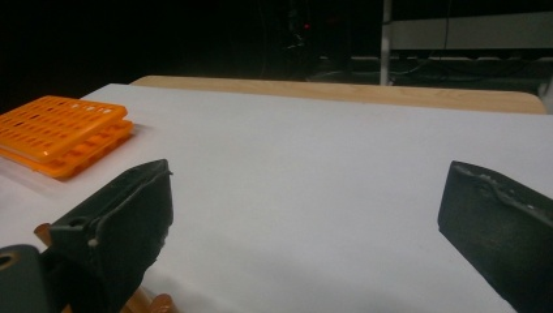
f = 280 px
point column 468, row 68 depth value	170.4 cm
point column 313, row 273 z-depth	20.4 cm
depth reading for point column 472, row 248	7.4 cm
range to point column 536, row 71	154.1 cm
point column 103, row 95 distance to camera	59.7 cm
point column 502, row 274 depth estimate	6.7 cm
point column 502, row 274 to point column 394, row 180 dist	20.3 cm
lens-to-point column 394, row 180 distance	26.2 cm
